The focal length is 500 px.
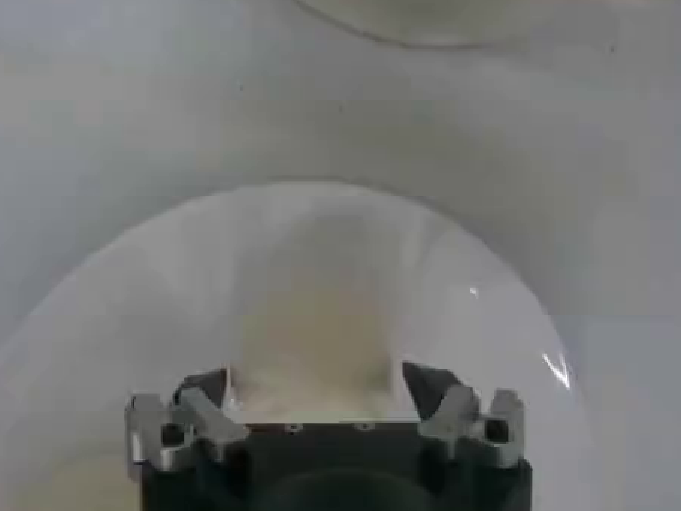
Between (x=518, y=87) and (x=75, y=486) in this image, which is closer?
(x=75, y=486)

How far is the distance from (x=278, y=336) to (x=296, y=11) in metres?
0.16

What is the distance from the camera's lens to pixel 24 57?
0.700 feet

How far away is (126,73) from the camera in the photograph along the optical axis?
0.746 ft

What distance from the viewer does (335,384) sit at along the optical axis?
0.24m

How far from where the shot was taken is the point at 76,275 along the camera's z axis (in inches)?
7.77

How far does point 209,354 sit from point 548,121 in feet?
0.74

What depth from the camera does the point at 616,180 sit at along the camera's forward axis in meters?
0.30

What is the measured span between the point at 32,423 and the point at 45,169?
0.11 metres

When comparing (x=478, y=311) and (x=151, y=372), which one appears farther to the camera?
(x=478, y=311)

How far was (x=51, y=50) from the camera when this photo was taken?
21.7 centimetres

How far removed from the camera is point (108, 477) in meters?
0.21

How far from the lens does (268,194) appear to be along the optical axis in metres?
0.22

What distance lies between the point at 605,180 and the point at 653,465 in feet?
0.56

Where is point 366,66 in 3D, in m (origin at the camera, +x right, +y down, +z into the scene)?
(0.013, -0.098, 0.262)

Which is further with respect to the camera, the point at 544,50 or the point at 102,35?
the point at 544,50

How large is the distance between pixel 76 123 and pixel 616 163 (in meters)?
0.29

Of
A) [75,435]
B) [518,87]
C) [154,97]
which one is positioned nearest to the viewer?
[75,435]

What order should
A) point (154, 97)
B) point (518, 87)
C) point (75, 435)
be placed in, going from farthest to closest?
point (518, 87) → point (154, 97) → point (75, 435)

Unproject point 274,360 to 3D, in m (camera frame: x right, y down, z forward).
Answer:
(-0.032, 0.050, 0.232)

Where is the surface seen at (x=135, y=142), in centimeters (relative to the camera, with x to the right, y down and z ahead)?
(-9.7, -5.3, 22.7)

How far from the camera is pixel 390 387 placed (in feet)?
0.82

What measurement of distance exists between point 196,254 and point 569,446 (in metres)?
0.22
